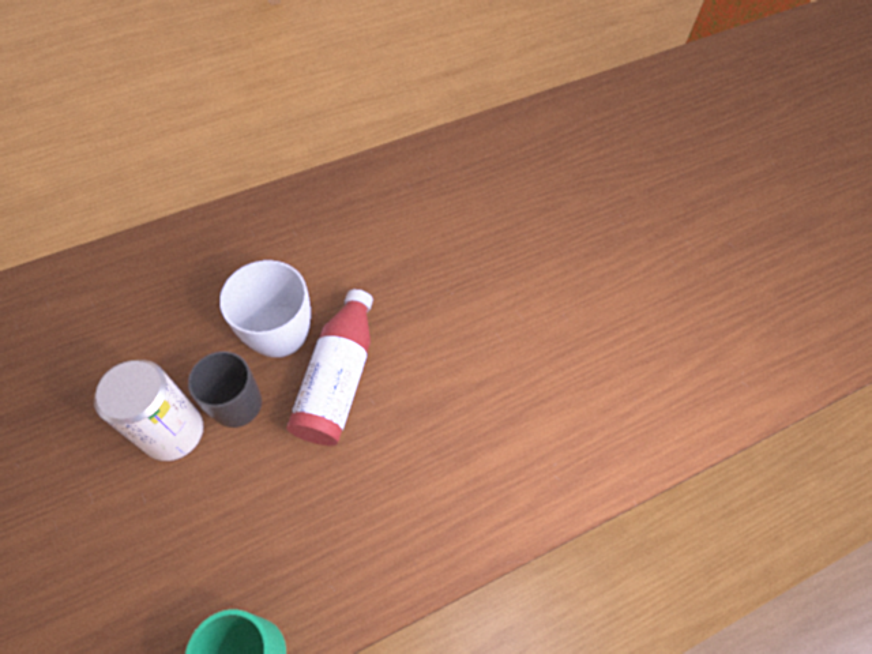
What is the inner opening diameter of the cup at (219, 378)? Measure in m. 0.059
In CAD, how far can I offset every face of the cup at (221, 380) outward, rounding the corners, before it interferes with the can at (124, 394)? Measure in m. 0.008
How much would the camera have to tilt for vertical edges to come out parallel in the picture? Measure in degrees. 62
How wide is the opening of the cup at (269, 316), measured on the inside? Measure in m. 0.089
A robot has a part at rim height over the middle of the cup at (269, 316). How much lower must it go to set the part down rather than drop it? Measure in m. 0.079
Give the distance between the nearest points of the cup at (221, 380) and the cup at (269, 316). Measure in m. 0.022
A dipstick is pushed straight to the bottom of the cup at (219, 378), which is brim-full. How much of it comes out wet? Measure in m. 0.068
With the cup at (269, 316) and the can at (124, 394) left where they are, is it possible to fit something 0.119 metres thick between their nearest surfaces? No.
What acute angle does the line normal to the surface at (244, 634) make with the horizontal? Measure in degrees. 90
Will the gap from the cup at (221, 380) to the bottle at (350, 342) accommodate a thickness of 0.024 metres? Yes.
